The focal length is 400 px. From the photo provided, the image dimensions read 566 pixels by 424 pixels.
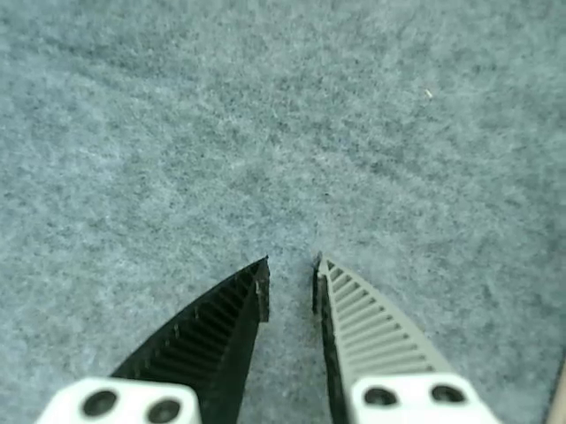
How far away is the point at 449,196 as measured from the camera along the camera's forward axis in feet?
0.406

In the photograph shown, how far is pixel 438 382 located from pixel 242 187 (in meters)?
0.076

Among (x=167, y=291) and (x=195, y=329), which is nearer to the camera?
(x=195, y=329)

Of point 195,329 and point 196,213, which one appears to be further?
point 196,213

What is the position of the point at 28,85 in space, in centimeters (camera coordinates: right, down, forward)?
(-7.7, -3.9, 12.2)

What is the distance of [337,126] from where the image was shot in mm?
122

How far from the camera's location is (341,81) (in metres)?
0.120

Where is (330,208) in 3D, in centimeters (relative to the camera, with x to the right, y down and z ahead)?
(1.5, -0.1, 12.4)

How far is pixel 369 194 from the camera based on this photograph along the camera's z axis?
124mm

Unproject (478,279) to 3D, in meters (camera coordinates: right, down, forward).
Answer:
(0.062, 0.021, 0.126)

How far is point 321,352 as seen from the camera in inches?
5.09

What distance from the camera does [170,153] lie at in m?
0.123

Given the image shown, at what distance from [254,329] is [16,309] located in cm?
8.0

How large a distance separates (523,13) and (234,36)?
0.085 m

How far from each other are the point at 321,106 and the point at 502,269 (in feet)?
0.250

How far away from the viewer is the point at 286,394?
130mm

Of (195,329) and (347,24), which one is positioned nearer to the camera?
(195,329)

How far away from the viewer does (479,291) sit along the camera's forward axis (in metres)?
0.127

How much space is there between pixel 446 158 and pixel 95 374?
13.1 centimetres

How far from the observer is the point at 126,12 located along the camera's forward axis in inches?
4.69

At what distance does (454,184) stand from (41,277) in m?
0.133
